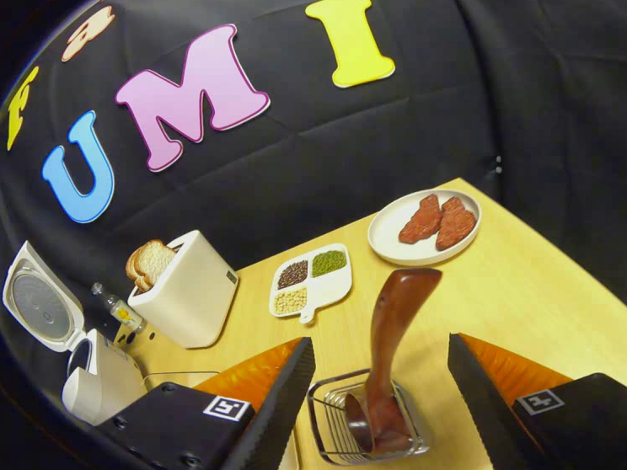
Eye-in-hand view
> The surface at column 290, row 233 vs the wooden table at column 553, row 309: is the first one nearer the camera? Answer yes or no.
no
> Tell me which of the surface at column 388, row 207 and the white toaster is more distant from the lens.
It would be the surface at column 388, row 207.
